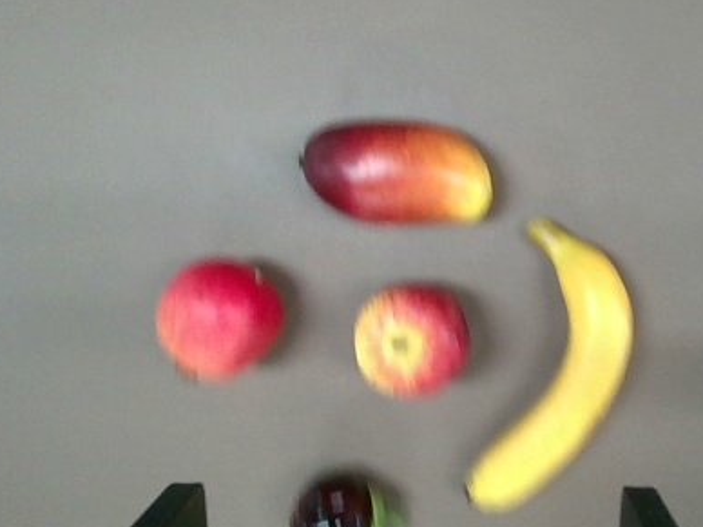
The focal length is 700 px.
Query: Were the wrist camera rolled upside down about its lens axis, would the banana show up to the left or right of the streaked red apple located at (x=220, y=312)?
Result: left
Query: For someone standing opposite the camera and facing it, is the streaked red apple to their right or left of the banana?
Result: right
